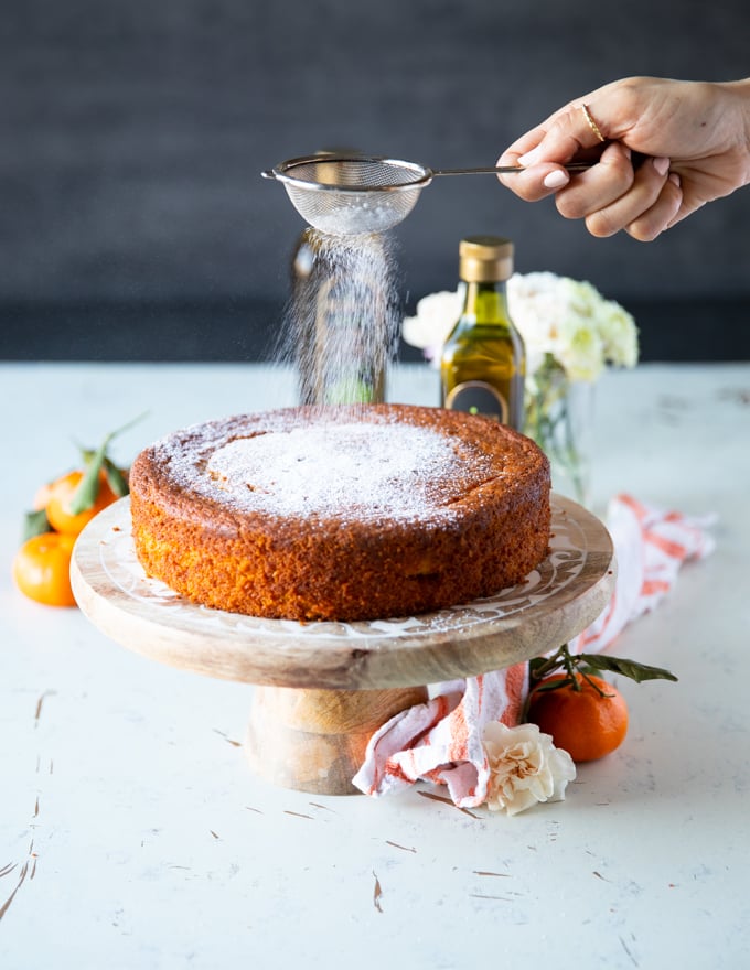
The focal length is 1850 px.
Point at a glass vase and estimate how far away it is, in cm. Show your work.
Position in the image: (563, 428)
Edges: (547, 358), (580, 504)
Size in the image = sqrt((580 - 547)^2 + (504 - 358)^2) = 150 px
Actual size: about 10.9 cm
Distance = focal length * actual size / size in the image = 1850 * 10.9 / 150 = 134.4 cm
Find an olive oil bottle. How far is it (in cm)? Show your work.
Position in the image: (484, 337)
Edges: (482, 236), (489, 417)
Size in the image = sqrt((489 - 482)^2 + (417 - 236)^2) = 181 px
Actual size: about 12.3 cm
Distance = focal length * actual size / size in the image = 1850 * 12.3 / 181 = 125.7 cm
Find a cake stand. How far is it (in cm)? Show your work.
Position in the image: (340, 659)
Edges: (110, 637), (600, 611)
Size in the image = sqrt((600 - 110)^2 + (637 - 611)^2) = 491 px
Actual size: about 25.5 cm
Distance = focal length * actual size / size in the image = 1850 * 25.5 / 491 = 96.1 cm
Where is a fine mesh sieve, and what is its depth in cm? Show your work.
Position in the image: (363, 190)
Edges: (264, 176), (588, 165)
Size in the image = sqrt((588 - 264)^2 + (176 - 165)^2) = 324 px
Actual size: about 19.0 cm
Distance = focal length * actual size / size in the image = 1850 * 19.0 / 324 = 108.5 cm
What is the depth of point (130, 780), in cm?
102.5
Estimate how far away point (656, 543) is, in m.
1.286
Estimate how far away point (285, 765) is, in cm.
101.7
